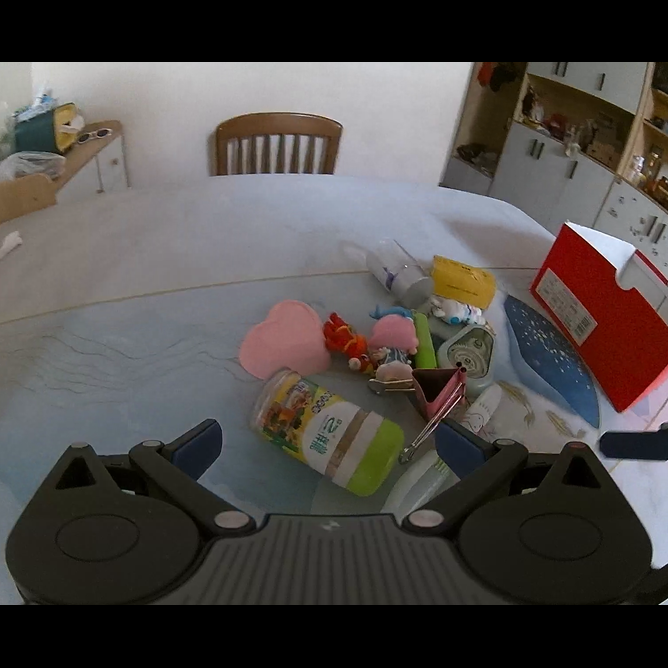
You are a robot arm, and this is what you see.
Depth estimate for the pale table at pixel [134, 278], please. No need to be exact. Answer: 28 centimetres
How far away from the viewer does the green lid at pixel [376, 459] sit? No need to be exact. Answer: 16 centimetres
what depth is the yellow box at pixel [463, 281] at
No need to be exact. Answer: 31 centimetres
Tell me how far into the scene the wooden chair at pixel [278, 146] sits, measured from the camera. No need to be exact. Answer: 102 centimetres
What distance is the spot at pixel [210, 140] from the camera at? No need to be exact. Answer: 93 centimetres
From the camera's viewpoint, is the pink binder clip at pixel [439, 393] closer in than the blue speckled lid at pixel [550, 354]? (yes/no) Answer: yes
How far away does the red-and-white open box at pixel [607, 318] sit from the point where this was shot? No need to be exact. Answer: 27 centimetres
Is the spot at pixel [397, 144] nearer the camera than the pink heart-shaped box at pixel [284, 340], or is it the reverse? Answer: the pink heart-shaped box at pixel [284, 340]
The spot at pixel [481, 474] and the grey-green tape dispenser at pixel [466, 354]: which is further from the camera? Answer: the grey-green tape dispenser at pixel [466, 354]
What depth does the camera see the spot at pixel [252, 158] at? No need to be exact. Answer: 99 centimetres
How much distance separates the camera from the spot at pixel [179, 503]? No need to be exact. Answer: 6 centimetres
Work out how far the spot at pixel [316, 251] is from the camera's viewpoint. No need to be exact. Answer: 35 centimetres
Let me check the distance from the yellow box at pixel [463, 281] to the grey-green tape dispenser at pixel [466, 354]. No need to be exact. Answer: 9 centimetres
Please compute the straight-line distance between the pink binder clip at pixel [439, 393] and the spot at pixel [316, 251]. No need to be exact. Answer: 23 centimetres
